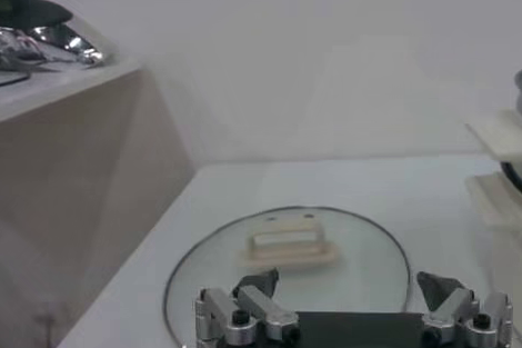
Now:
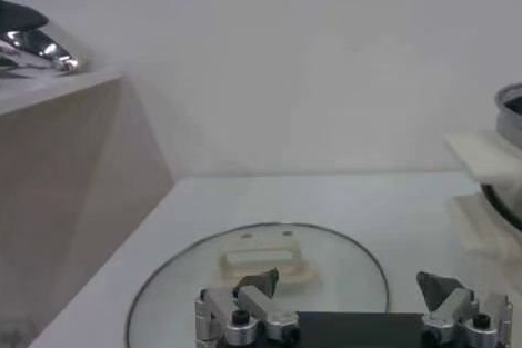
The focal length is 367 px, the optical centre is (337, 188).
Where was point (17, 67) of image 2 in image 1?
[45, 61]
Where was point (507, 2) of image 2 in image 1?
out of view
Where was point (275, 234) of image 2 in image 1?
[298, 216]
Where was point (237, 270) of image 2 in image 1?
[263, 251]
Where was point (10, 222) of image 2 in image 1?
[42, 212]
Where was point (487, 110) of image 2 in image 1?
[506, 92]
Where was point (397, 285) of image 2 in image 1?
[417, 263]
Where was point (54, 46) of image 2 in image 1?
[79, 39]
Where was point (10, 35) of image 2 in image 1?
[37, 30]
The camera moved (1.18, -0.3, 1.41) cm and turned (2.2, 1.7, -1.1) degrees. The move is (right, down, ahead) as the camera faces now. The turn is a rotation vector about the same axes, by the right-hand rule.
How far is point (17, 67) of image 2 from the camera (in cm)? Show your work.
Match in image 1: (45, 61)
Lens distortion: small
Without the rotation = (45, 61) rotated by (-2.2, -1.7, 1.1) degrees = (33, 68)
Shift in x = 33 − 17 = 16 px
Pixels from centre = 33 − 337 = -304 px
Depth = (focal length × move right − pixels from centre × move ahead) ÷ shift = (367 × 1.18 − (-304) × 1.41) ÷ 16 = (433.06 − (-428.64)) ÷ 16 = 861.7 ÷ 16 = 53.9 cm
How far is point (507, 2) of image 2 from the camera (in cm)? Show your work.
Match in image 1: out of view, so can't triangulate
Depth ≈ 56.7 cm
